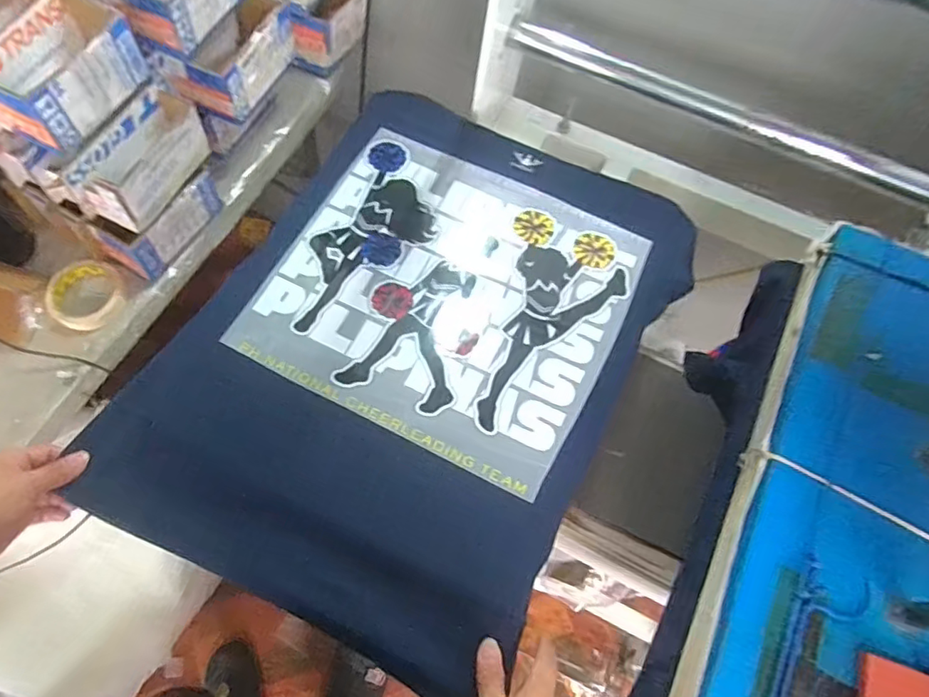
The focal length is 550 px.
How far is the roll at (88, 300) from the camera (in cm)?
72.6
